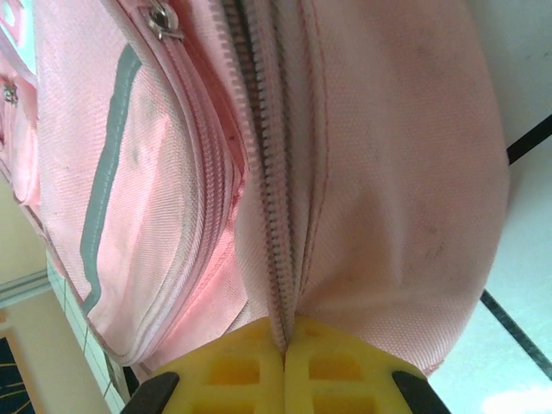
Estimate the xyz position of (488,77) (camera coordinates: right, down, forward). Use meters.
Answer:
(0.055, -0.035, 0.088)

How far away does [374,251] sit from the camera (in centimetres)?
8.9

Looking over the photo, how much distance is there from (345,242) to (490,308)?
0.199 ft

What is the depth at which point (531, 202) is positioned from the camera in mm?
92

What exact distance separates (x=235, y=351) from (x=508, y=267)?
8.4 centimetres

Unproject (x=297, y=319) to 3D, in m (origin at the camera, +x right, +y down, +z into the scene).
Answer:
(0.005, 0.028, 0.086)

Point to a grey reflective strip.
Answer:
(108, 165)

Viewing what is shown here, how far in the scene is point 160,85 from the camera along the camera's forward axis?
0.312 feet

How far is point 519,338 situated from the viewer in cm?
10.4

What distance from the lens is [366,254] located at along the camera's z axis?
0.088 metres

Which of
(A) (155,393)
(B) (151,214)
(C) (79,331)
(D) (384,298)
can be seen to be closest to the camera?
(A) (155,393)

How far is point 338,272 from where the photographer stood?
0.087 meters

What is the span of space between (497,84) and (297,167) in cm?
6.2

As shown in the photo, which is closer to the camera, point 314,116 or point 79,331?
point 314,116

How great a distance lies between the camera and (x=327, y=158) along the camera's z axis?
75 millimetres

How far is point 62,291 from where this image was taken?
27.35 inches

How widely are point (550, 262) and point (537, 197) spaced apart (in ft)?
0.061

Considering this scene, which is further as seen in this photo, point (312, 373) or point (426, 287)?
point (426, 287)
